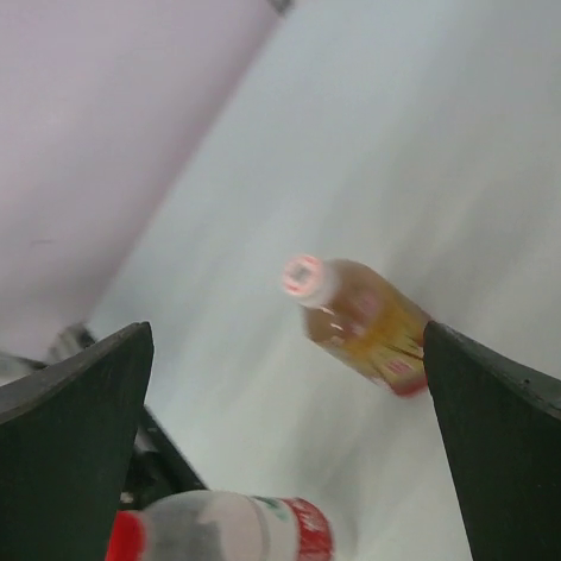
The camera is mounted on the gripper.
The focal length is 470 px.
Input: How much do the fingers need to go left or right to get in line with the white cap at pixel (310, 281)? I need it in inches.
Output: 0.5in to the right
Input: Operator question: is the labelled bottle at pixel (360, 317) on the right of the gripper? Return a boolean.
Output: true
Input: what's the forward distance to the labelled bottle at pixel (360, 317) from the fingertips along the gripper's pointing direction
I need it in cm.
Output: 8.8cm
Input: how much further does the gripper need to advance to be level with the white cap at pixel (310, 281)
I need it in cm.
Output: 9.6cm
